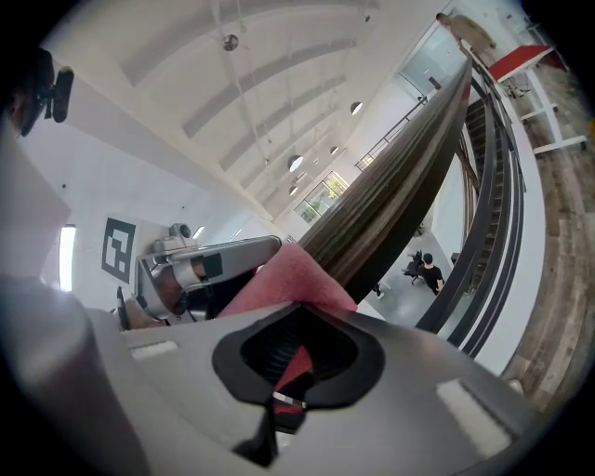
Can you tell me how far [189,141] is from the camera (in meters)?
1.70

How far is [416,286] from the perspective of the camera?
283.1cm

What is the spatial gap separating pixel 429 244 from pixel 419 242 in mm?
443

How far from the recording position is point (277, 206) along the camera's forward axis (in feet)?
19.52

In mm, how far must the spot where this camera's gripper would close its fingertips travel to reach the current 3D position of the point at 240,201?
2431

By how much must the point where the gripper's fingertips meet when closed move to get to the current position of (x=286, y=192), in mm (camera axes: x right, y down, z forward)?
(-684, -1903, 5772)

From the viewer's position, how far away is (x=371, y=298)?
375.0cm

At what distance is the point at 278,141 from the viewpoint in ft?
12.01

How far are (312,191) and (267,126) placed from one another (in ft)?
12.56

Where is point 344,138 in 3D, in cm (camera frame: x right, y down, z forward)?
(180.3, -425.6, 526.6)

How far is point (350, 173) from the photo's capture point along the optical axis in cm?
644.1

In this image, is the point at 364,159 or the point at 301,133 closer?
the point at 301,133

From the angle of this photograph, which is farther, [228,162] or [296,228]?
[296,228]

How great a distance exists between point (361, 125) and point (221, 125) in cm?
509.3

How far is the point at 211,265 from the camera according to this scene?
11.0 centimetres

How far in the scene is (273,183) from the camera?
541.5cm

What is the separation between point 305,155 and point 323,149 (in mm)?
894

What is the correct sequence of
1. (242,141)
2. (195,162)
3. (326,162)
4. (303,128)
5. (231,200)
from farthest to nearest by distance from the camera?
(326,162) > (303,128) > (242,141) > (231,200) > (195,162)

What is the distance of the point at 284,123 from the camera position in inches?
125.85

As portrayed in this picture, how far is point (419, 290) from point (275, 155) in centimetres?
554.6

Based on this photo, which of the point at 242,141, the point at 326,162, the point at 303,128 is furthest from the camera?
the point at 326,162

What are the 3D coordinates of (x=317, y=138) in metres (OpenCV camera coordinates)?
(0.585, -3.896, 4.986)

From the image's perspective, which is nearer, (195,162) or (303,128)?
(195,162)

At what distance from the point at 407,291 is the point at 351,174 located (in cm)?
567.4

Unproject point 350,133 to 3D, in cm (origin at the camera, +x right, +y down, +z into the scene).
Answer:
(204.7, -437.4, 505.2)

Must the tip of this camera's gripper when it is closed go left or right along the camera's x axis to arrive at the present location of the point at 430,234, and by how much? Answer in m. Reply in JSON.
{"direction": "right", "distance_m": 3.869}
